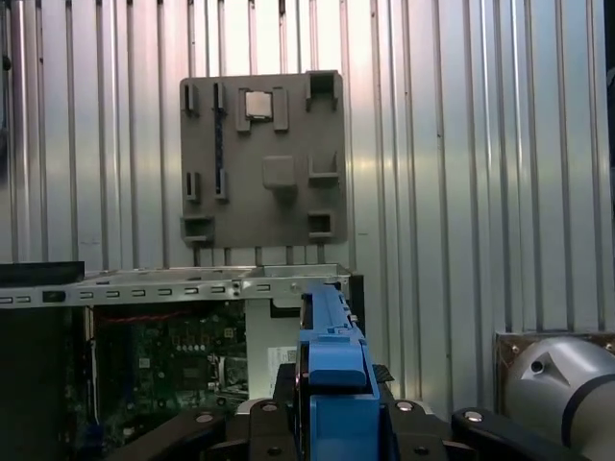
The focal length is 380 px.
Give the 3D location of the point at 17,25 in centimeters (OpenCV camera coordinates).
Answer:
(-37.3, -27.3, 48.9)

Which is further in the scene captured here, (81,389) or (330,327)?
(81,389)

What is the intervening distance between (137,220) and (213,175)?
11.8 centimetres

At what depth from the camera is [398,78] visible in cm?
49.1

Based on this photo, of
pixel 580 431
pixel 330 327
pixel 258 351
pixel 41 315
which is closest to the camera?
pixel 330 327

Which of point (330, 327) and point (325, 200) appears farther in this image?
point (325, 200)

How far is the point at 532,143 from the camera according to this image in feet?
1.608

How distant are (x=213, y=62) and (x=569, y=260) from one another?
20.70 inches

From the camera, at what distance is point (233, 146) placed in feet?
1.575

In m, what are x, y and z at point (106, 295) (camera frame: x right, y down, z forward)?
(-0.166, 0.049, 0.314)

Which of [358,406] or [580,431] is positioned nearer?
[358,406]

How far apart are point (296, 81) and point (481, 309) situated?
1.232ft

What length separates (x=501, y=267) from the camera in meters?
0.486

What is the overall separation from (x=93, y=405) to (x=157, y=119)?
344 millimetres

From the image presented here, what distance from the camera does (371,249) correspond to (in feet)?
1.599

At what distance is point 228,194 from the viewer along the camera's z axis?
479mm

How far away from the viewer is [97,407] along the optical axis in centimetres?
39.9

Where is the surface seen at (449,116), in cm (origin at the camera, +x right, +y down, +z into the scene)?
(18.5, -15.4, 48.9)

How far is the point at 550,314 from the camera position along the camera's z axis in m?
0.485

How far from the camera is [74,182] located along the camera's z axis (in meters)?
0.494

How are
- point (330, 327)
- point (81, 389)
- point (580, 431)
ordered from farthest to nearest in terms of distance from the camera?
point (81, 389), point (580, 431), point (330, 327)

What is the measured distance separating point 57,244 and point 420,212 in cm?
47.0

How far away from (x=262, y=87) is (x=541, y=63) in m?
0.363
